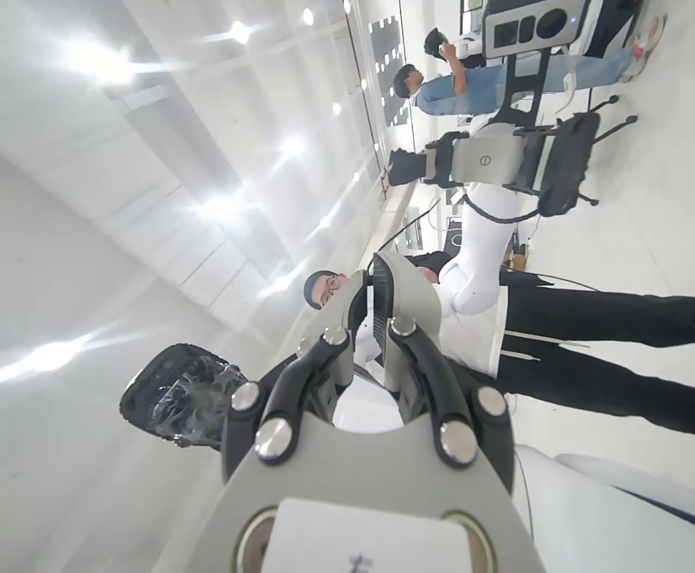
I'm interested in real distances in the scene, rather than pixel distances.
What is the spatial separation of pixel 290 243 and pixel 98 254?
8.203 feet

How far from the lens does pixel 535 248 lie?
3.51 meters

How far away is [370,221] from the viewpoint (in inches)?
258.36

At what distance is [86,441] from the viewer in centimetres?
261.1

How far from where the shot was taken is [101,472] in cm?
272.1

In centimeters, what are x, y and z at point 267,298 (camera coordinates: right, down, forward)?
(-186.6, 56.2, 447.9)

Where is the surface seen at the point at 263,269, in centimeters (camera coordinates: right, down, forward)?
(-187.6, 2.7, 431.6)

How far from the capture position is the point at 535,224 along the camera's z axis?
3606 millimetres

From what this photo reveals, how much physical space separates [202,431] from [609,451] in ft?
6.94

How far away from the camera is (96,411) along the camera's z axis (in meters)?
2.67

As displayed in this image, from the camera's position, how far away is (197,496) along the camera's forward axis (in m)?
3.55

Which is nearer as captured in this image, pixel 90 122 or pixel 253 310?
pixel 90 122

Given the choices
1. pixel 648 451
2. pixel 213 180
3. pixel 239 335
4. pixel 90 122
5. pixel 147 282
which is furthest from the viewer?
pixel 239 335

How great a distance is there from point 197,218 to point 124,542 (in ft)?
13.59

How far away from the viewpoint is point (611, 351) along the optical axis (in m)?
1.55

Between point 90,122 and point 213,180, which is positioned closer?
point 90,122

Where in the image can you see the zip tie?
(405, 230)

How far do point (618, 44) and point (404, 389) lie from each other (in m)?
3.21
